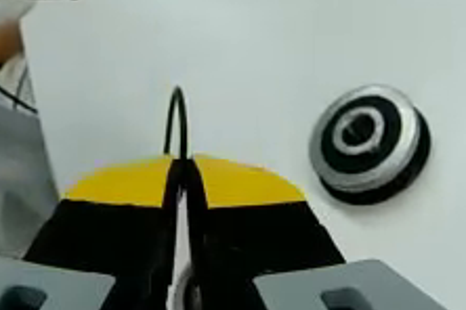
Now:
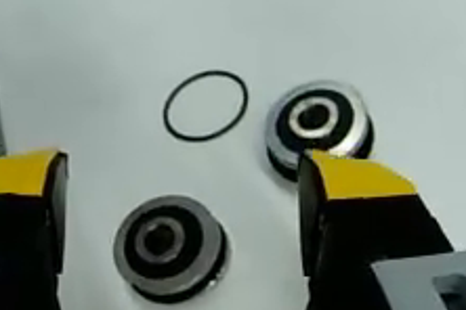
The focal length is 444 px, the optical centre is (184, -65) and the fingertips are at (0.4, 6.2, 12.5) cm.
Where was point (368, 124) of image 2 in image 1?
[421, 126]
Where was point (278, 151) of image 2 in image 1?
[328, 176]
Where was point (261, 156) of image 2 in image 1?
[314, 183]
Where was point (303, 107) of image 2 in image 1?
[345, 122]
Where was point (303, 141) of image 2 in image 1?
[351, 159]
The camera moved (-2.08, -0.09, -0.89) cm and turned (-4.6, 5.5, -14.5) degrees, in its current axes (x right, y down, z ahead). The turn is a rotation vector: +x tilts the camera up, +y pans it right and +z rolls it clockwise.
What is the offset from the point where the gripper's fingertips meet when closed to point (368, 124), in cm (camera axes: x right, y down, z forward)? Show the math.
Same point in image 1: (421, 126)
Lens distortion: significant, but it mostly cancels in the depth
With the camera's turn undone = (421, 126) rotated by (4.6, -5.5, 14.5) degrees = (316, 123)
Parallax in x = 316 - 368 = -52 px
Pixels from centre = 316 - 184 = 132 px
Depth = (focal length * move right - pixels from centre * move ahead) / parallax = (444 * (-2.08) - 132 * (-0.89)) / (-52) = (-923.52 - (-117.48)) / (-52) = -806.04 / (-52) = 15.5 cm
Right of the camera: about 7.4 cm
Down from the camera: about 7.6 cm
From the fingertips = (right, down, depth) - fingertips = (7.4, 7.6, 15.5) - (0.4, 6.2, 12.5) = (7.0, 1.4, 3.0) cm
Between the fingers? no
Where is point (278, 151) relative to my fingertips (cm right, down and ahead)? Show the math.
Same point in image 1: (328, 176)
Lens distortion: significant, but it mostly cancels in the depth
With the camera's turn undone = (328, 176) rotated by (4.6, -5.5, 14.5) degrees = (222, 149)
Parallax in x = 222 - 278 = -56 px
Pixels from centre = 222 - 184 = 38 px
Depth = (focal length * move right - pixels from centre * move ahead) / parallax = (444 * (-2.08) - 38 * (-0.89)) / (-56) = (-923.52 - (-33.82)) / (-56) = -889.7 / (-56) = 15.9 cm
Right of the camera: about 3.7 cm
Down from the camera: about 8.6 cm
From the fingertips = (right, down, depth) - fingertips = (3.7, 8.6, 15.9) - (0.4, 6.2, 12.5) = (3.3, 2.4, 3.4) cm
Between the fingers? no
